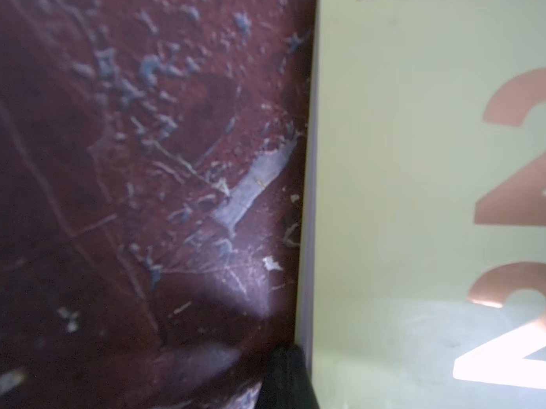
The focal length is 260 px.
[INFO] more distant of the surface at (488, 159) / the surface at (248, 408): the surface at (248, 408)
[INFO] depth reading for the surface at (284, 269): 0.091 meters
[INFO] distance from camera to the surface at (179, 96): 0.064 meters
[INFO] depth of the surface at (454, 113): 0.073 meters
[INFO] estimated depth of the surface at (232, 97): 0.070 meters
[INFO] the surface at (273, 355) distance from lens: 0.087 meters
